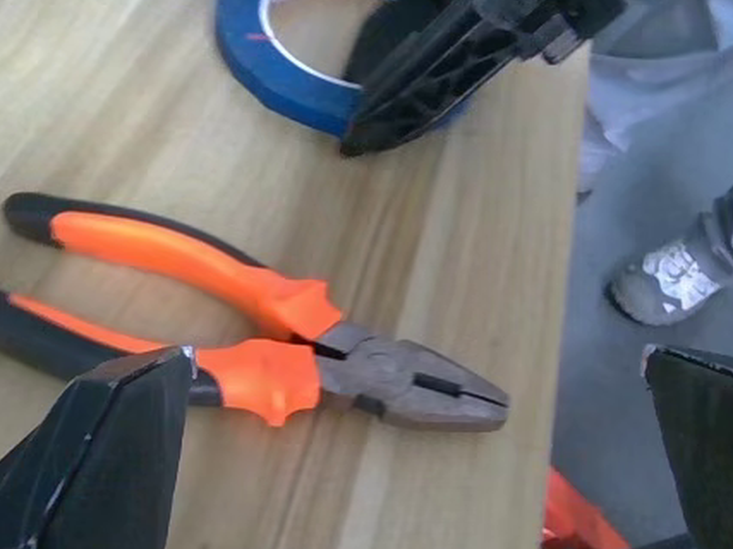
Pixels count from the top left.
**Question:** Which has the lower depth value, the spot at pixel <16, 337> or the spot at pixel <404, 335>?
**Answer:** The spot at pixel <16, 337>.

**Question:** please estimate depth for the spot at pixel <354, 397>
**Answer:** Around 19.0 centimetres.

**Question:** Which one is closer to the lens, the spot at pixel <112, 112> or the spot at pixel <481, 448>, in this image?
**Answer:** The spot at pixel <481, 448>.

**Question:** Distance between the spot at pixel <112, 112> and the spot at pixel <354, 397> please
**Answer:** Around 14.5 centimetres.

